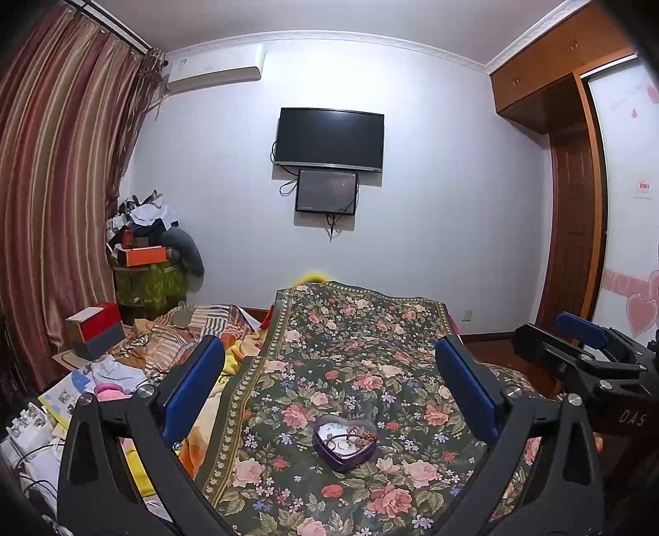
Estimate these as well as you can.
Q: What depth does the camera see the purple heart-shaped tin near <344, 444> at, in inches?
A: 12.2
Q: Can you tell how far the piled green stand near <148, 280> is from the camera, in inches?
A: 51.1
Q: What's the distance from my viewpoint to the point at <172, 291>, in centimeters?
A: 149.8
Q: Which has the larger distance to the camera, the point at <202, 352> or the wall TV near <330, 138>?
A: wall TV near <330, 138>
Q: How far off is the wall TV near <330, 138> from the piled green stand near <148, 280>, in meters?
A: 1.514
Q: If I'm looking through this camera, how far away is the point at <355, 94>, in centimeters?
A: 156.7
